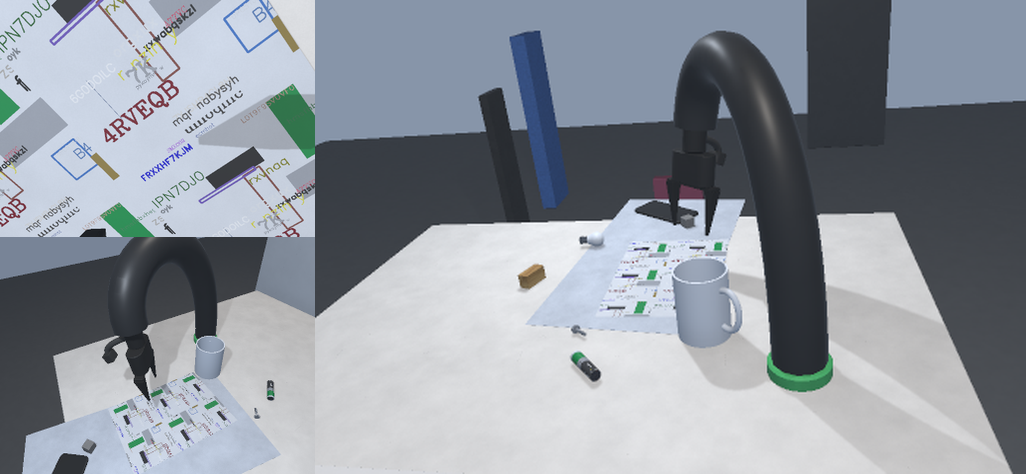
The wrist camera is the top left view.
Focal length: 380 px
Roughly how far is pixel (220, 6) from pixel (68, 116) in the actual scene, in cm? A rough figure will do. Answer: Approximately 9 cm
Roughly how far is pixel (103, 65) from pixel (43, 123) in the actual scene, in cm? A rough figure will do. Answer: Approximately 5 cm
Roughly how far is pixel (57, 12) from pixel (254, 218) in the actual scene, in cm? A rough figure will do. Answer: Approximately 15 cm
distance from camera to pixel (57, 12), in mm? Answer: Approximately 179 mm
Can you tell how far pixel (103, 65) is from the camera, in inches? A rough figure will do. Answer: Approximately 7 in
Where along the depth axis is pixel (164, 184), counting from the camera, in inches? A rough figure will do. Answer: Approximately 8 in
